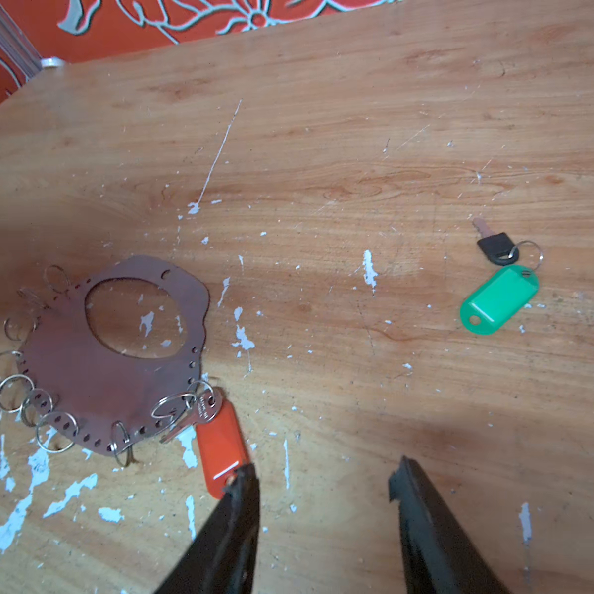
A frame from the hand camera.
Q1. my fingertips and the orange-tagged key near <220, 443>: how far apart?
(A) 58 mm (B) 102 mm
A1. B

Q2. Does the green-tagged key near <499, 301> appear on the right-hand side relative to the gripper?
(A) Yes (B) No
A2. A

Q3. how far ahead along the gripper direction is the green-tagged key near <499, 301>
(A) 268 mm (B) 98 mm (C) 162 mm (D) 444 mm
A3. B

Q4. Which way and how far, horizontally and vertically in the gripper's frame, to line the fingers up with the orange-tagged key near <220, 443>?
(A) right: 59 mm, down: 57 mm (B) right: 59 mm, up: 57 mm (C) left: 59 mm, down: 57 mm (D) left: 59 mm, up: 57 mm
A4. C

